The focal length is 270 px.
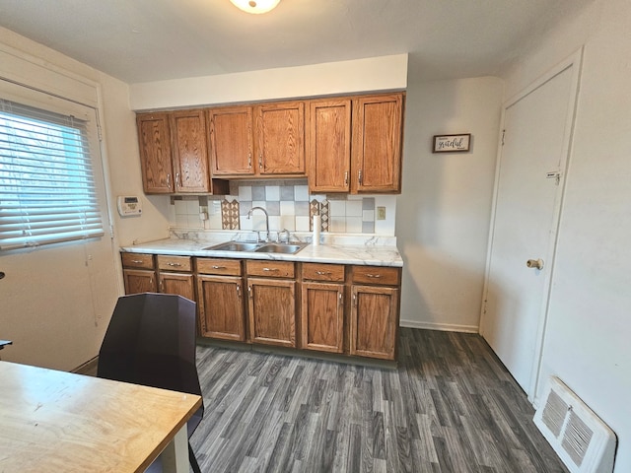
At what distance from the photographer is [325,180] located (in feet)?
7.23

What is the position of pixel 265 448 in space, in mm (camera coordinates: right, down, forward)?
(-265, 1133, 1423)

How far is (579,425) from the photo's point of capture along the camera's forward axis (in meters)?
1.27

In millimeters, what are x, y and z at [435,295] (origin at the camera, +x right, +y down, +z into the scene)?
(1192, 584, 2656)

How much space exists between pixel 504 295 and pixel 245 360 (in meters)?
2.18

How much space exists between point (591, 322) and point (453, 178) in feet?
4.98

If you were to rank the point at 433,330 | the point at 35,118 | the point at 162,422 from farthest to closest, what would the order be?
the point at 433,330
the point at 35,118
the point at 162,422

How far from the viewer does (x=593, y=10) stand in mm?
1327

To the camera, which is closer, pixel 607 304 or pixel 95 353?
pixel 607 304

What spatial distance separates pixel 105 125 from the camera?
221cm

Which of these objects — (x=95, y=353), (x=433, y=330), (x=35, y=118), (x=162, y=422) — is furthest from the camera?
(x=433, y=330)

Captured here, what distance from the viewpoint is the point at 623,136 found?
3.77 ft

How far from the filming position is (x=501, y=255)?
2.20 m

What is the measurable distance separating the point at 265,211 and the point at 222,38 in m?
1.38

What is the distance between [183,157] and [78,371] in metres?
1.89

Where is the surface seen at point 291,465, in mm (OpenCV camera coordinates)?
(-120, 1142, 1330)

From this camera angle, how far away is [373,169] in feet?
6.94

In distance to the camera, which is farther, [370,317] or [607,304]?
[370,317]

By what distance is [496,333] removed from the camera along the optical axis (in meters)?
2.25

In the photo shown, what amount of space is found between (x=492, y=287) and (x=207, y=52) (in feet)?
9.64

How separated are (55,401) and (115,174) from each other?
6.90 feet

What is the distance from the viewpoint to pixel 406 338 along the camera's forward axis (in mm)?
2543

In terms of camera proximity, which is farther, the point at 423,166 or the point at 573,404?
the point at 423,166
